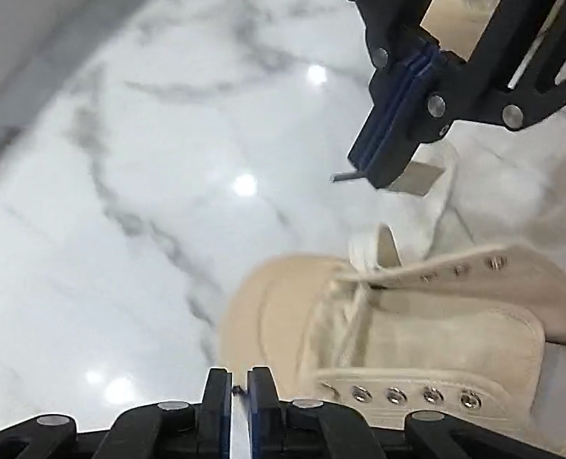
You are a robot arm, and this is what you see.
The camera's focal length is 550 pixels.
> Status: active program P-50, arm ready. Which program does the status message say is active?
The active program is P-50.
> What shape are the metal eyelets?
Round, like small rings
> Of the beige canvas shoe seen at [442, 341] and the white marble table seen at [97, 201], which sits deeper in the scene?
white marble table
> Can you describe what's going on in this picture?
A beige shoe with metal eyelets rests on a glossy white surface with grey marble-like veins. Black gripper parts reach in from the bottom edge and the upper right, and a pale strip of material hangs near the upper one. Bright spots of light reflect off the shiny surface.
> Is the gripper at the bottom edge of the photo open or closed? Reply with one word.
Closed
> Is pixel [233, 130] nearer the camera than pixel [216, 18], or is it the reverse?
pixel [233, 130]
